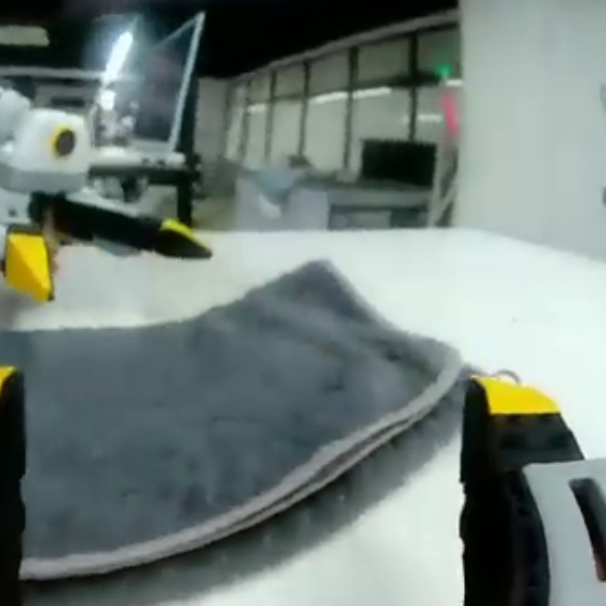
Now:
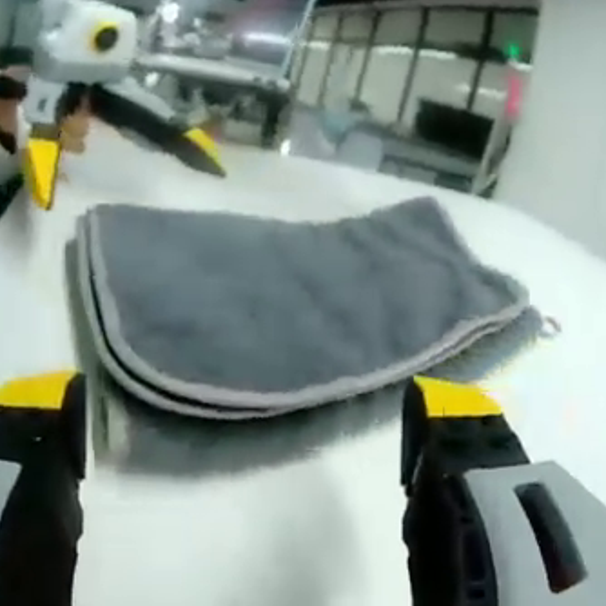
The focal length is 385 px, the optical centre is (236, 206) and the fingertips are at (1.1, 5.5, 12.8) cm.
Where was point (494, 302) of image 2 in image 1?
[404, 388]
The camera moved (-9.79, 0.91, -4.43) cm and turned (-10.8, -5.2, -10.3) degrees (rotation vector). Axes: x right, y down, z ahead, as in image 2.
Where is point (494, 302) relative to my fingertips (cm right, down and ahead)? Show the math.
In image 1: (404, 388)
Lens distortion: too large to triangulate
Estimated depth ≈ 22.8 cm
Right of the camera ≈ 18.7 cm
Down from the camera ≈ 7.0 cm
From the fingertips = (right, down, depth) − fingertips = (18.7, 7.0, 22.8) − (1.1, 5.5, 12.8) = (17.6, 1.5, 10.0) cm
If I closed now, would that point be between the fingertips? no
